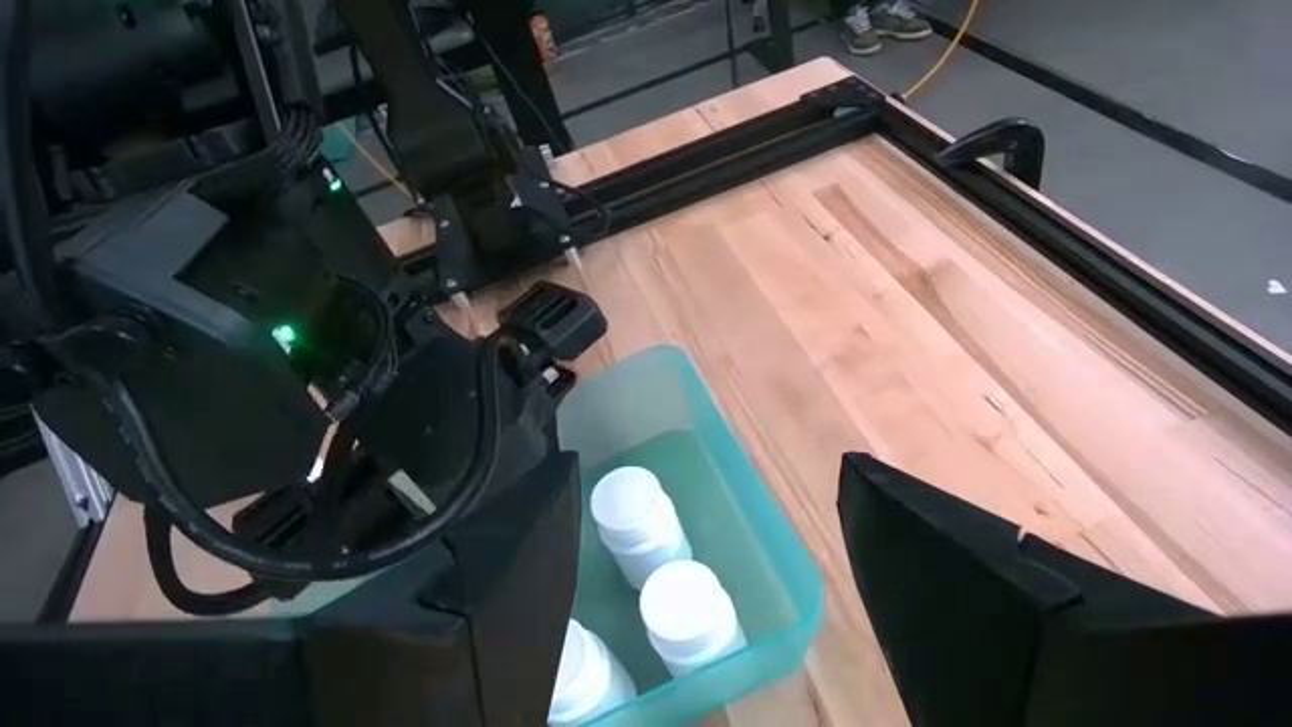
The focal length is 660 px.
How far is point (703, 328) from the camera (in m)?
0.485
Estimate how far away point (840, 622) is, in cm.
31.8
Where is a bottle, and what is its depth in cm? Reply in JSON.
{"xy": [638, 526], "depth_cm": 30.6}
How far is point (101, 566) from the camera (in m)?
0.467
